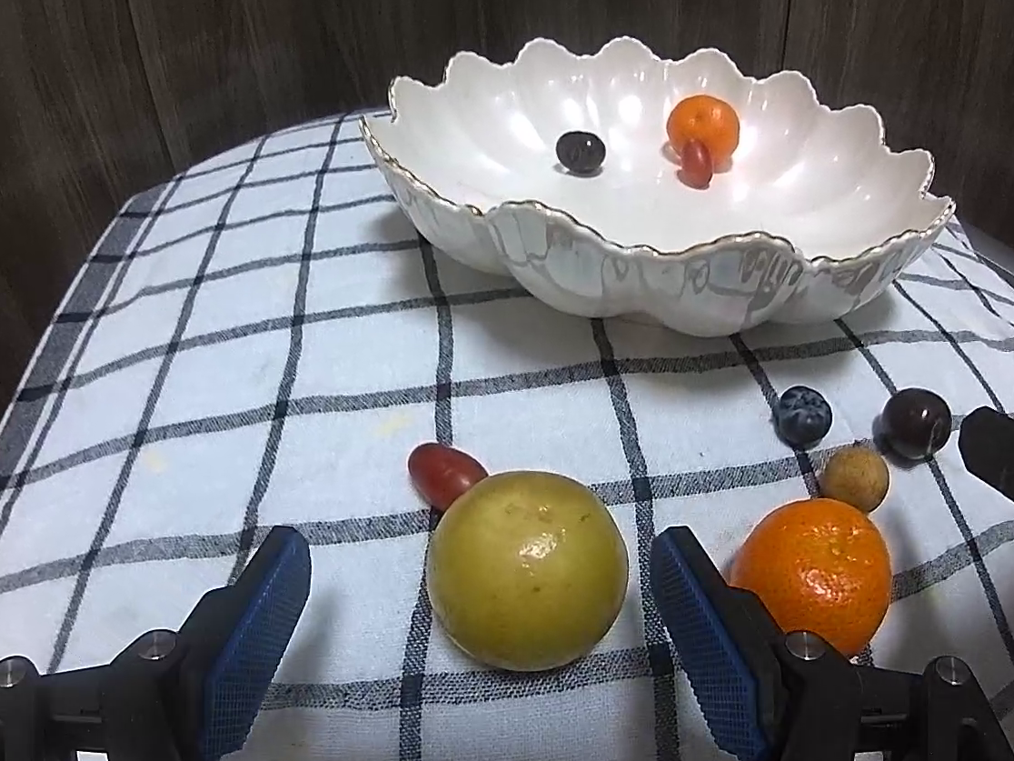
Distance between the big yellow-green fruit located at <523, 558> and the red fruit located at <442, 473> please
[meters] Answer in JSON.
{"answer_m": 0.054}
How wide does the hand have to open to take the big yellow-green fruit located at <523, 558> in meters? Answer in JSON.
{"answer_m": 0.045}
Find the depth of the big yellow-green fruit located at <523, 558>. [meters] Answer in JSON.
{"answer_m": 0.111}
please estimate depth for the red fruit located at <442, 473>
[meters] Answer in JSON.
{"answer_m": 0.160}
